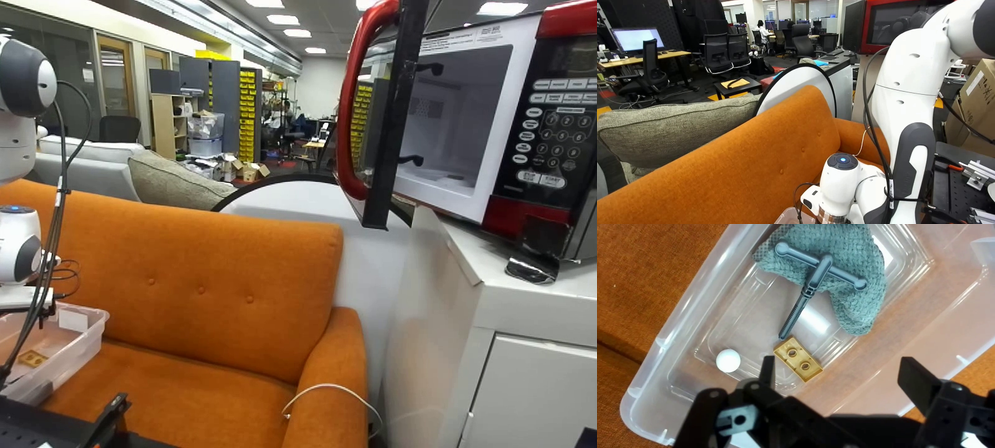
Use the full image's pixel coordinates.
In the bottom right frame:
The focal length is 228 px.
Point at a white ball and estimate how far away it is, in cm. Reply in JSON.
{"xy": [728, 361], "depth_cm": 36.0}
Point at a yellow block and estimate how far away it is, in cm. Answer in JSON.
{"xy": [798, 359], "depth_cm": 36.9}
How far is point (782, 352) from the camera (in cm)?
37.0
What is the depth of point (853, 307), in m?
0.29
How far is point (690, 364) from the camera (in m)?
0.36
